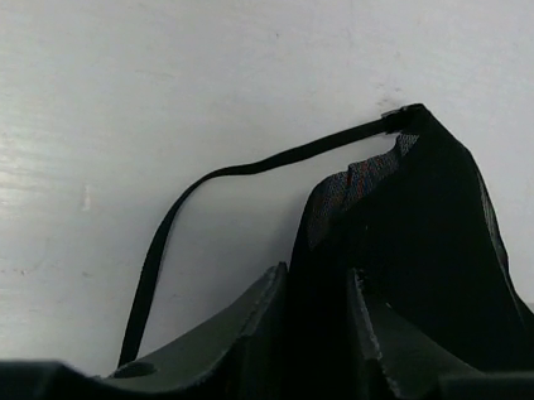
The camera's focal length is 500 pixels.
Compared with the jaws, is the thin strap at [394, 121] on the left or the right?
right
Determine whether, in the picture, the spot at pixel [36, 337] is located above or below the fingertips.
The spot at pixel [36, 337] appears below the fingertips in the picture.
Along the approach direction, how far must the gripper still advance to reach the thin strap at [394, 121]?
Looks like 7.9 centimeters.
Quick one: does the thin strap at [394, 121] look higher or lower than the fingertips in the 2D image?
The thin strap at [394, 121] is higher in the 2D image.
